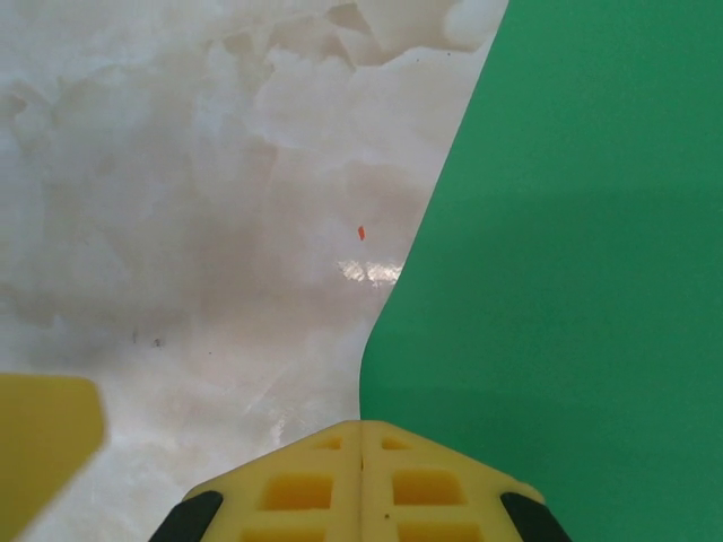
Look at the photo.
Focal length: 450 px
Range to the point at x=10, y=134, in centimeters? ~16.6 centimeters
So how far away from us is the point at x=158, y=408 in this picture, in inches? ~5.8 inches
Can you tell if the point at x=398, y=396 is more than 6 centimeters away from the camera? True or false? true
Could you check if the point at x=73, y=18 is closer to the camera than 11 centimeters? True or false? false
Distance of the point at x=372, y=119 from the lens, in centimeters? ~13.1 centimeters
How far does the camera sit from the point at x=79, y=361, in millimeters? ~156 millimeters
